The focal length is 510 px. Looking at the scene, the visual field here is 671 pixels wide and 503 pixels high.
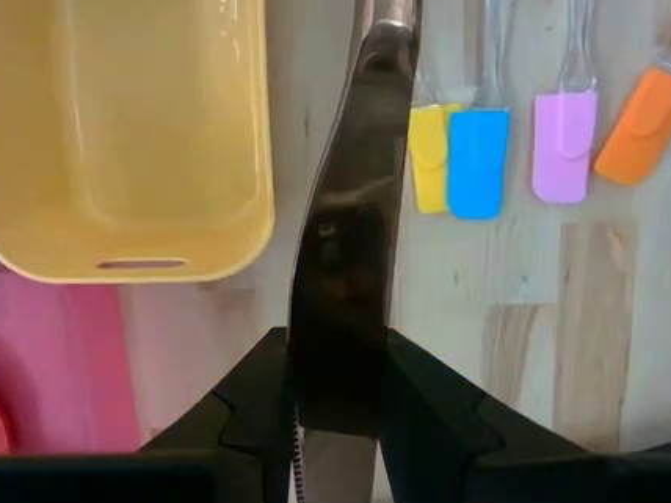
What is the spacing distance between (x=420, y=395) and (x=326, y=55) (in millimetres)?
252

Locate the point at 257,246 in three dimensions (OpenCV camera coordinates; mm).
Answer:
(-36, -2, 230)

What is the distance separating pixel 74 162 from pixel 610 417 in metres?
0.36

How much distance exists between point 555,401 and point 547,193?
132mm

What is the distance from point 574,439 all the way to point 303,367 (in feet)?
1.01

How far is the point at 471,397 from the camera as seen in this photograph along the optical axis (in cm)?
7.6

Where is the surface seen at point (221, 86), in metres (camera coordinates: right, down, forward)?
(-0.066, -0.095, 0.289)

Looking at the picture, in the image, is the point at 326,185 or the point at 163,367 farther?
the point at 163,367

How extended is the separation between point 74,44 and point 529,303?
12.14 inches

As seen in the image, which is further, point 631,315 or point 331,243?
point 631,315

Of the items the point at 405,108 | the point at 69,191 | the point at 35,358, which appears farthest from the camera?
the point at 35,358

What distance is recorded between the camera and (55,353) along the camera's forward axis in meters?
0.32

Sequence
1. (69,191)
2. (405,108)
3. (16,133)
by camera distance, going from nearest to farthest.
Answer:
(405,108) → (16,133) → (69,191)

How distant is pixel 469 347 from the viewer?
0.32 metres

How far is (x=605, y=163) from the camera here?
296 millimetres

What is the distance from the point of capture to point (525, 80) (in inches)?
11.50

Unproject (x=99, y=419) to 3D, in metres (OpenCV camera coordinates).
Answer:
(-0.162, 0.115, 0.331)

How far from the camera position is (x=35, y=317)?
316mm

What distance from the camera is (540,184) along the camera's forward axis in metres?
0.30

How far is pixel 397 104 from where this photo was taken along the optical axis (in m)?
0.08

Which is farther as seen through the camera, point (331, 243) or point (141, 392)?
point (141, 392)

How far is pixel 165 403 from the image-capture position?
0.33m

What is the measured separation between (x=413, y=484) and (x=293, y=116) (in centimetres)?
24.9
